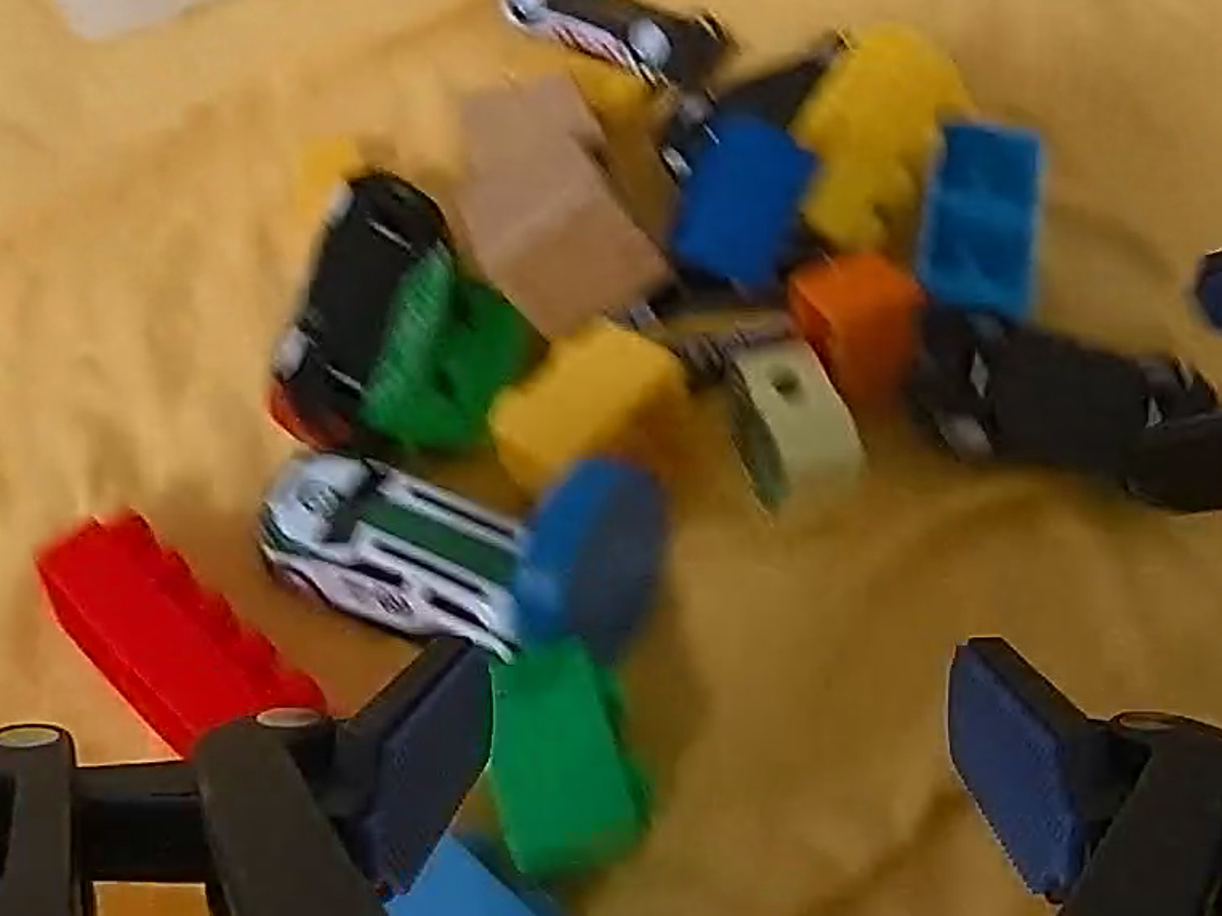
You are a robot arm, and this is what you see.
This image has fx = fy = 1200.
Prompt: left or right: which way does the blue brick at <985, 218> go to reach the green block at <561, 763>?
Response: left

Prompt: Give the horizontal direction the yellow brick at <873, 130> has to move in to be centred in the image.
Response: left

Prompt: Check this for me: is the blue brick at <985, 218> wider than 0.06 m? Return a boolean.
Response: False

Prompt: If the red brick at <168, 642> stays put, which way does the tan cardboard box at <553, 210> go to reach it, right or left?
Response: left

Prompt: Toward the white-and-green toy car at <393, 546> in the image: is the blue brick at <985, 218> moved up or down?
Response: down

Prompt: The green block at <561, 763> stays put; to reach it, must the yellow brick at <873, 130> move farther from the camera or closer to it?
Response: closer

Prompt: The green block at <561, 763> doesn't move, so does the blue brick at <985, 218> have to travel farther from the camera or closer to the camera to get to it?
Response: closer

Prompt: Considering only the image's vertical axis, to reach the red brick at <168, 642>, which way does the yellow brick at <873, 130> need to move?
Response: down

